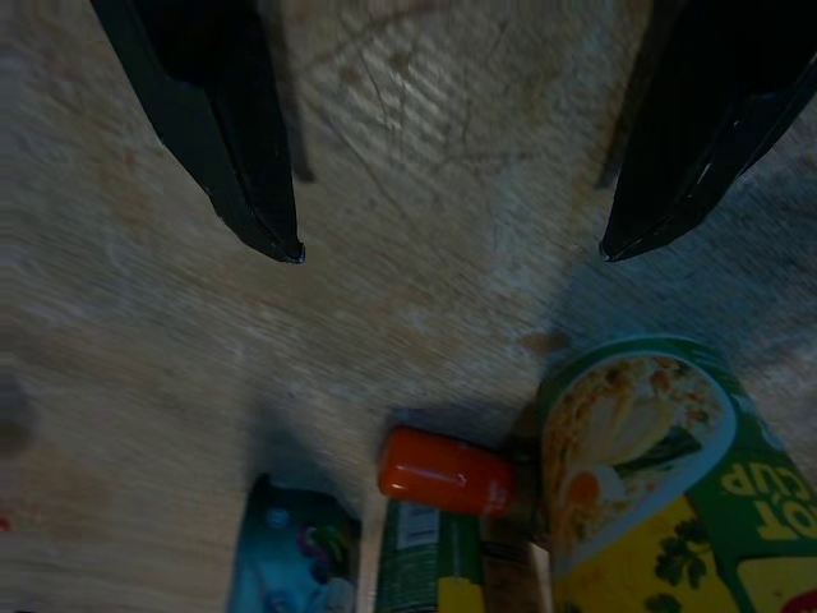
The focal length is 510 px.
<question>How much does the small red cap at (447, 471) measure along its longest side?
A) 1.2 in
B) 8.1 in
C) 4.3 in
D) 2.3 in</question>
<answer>D</answer>
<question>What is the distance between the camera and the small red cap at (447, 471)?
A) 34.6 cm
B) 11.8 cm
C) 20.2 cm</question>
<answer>C</answer>
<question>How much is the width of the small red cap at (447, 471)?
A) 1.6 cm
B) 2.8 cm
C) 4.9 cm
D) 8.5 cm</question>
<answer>B</answer>
